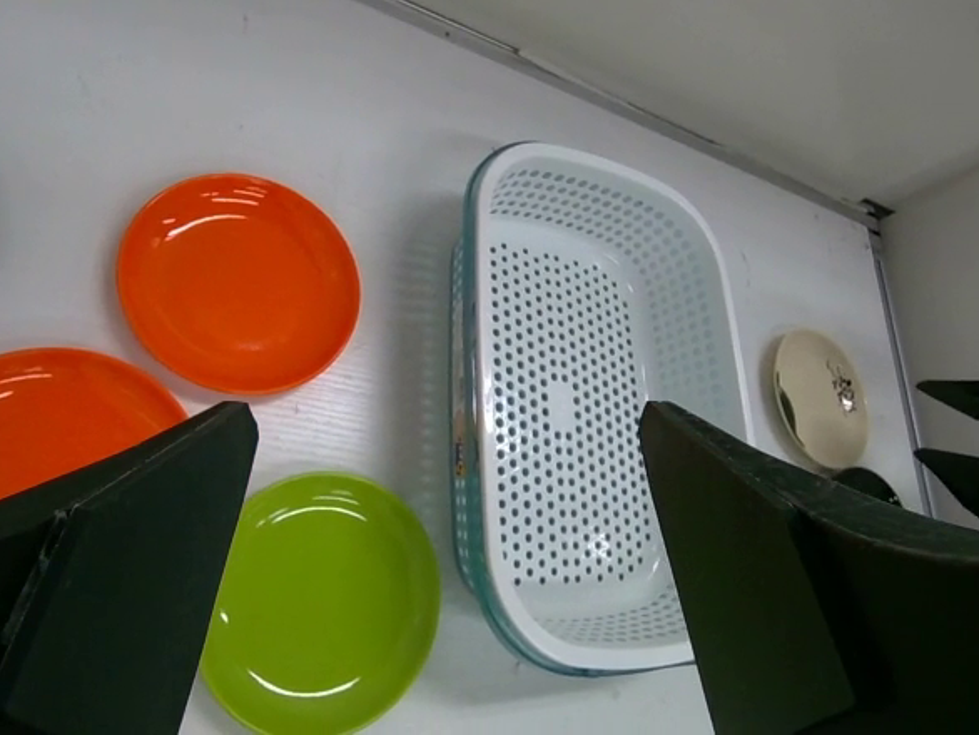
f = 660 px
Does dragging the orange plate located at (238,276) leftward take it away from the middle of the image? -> yes
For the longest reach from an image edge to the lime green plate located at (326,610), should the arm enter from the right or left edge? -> right
